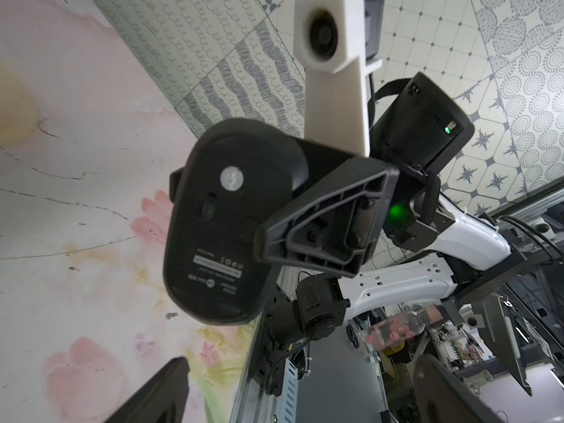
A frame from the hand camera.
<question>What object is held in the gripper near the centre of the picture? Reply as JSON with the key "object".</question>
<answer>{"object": "computer mouse"}</answer>
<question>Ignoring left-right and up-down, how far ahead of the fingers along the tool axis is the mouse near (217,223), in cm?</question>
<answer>4.7cm</answer>
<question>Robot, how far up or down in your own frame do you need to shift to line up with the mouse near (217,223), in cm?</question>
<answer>3.3cm up</answer>
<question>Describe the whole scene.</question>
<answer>A robot workspace is seen at a tilted angle, with white and black robot arms reaching in from the right. One gripper holds a black device with its underside showing, above a pale surface decorated with pink flowers. Grey and white patterned tiles fill the upper part of the view, and the lower right is cluttered with equipment.</answer>
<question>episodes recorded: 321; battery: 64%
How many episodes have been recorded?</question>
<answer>321 episodes</answer>
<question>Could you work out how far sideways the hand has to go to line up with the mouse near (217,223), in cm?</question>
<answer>4.0cm left</answer>
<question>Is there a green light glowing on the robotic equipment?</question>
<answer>Yes, there is.</answer>
